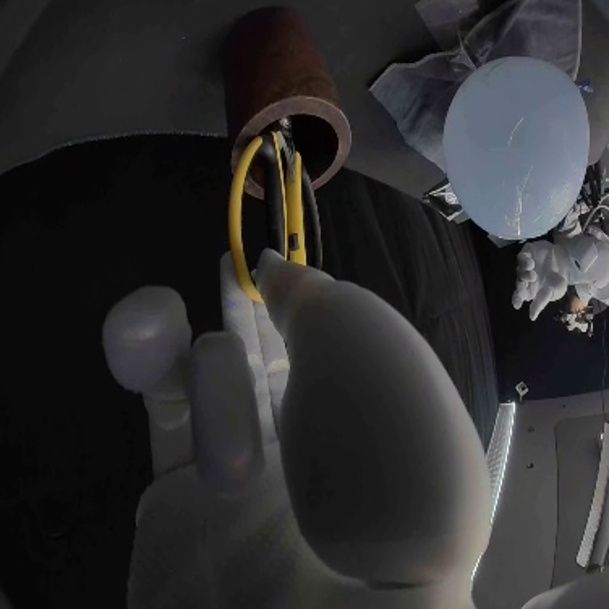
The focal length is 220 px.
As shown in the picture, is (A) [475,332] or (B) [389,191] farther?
(A) [475,332]

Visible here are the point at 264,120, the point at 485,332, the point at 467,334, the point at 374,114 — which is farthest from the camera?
the point at 485,332

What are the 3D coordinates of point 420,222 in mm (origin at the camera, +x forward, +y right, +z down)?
(1179, 688, -409)

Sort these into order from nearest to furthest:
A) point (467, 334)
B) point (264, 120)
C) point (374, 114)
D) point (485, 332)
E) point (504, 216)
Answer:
1. point (264, 120)
2. point (504, 216)
3. point (374, 114)
4. point (467, 334)
5. point (485, 332)

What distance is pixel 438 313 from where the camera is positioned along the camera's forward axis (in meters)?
1.106

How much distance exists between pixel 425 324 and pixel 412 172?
778 millimetres

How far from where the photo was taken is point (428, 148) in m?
0.306

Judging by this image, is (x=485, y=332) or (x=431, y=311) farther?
(x=485, y=332)

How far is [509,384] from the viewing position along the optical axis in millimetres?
1986

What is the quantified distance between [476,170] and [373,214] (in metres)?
0.750

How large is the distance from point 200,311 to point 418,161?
0.491 meters

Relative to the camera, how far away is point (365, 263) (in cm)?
78.8

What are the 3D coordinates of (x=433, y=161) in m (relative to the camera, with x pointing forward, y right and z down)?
(0.344, 0.240, -0.226)

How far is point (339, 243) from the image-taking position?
0.726m

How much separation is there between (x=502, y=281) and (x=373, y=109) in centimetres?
294.4

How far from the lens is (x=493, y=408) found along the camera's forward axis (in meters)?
1.802

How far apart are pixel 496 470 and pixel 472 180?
228.4 centimetres

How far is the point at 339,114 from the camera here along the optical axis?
0.117 metres

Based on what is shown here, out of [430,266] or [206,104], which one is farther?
[430,266]

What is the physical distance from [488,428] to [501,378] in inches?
34.09

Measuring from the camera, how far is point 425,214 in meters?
1.262

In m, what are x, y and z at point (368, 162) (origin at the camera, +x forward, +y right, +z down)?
(0.331, 0.104, -0.192)

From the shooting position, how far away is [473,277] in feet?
6.053
